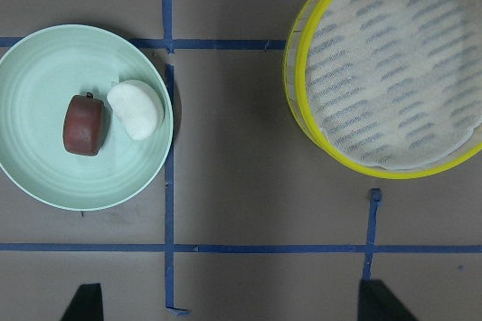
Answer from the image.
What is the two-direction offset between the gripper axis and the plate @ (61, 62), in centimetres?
left 15.8, up 11.0
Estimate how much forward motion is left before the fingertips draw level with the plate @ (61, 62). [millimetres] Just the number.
300
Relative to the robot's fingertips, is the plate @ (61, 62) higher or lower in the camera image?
higher
